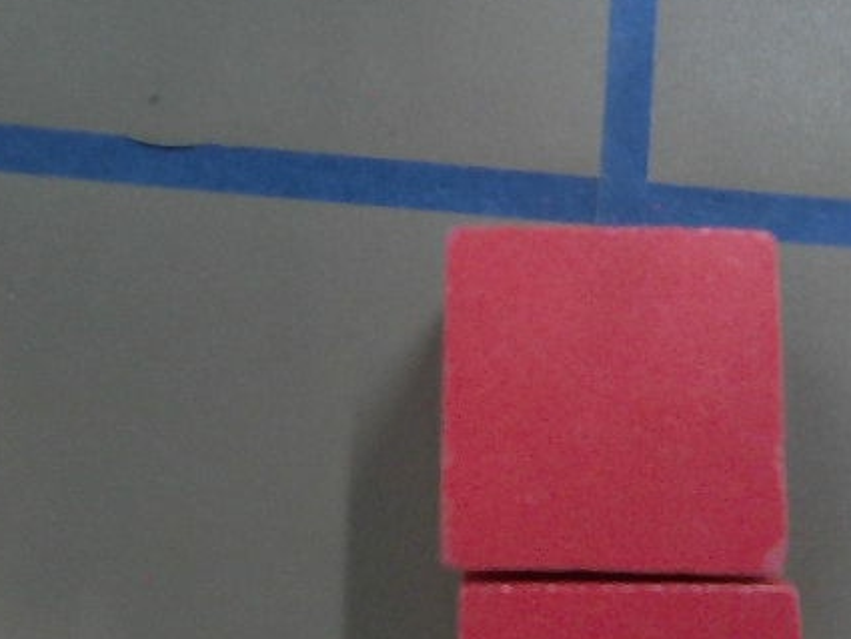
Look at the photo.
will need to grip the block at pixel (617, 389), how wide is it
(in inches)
2.0 inches
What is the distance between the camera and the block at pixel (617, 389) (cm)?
14.2 centimetres
